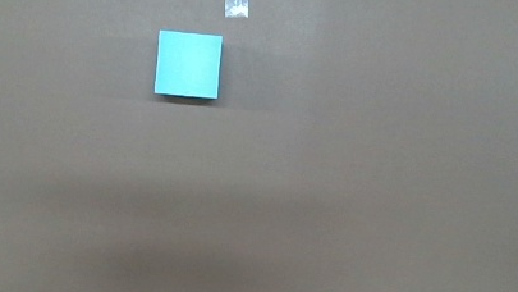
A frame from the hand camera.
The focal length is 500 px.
Prompt: For the small light sky-blue matte cube, is its width over 4 inches? (Y/N)
Response: N

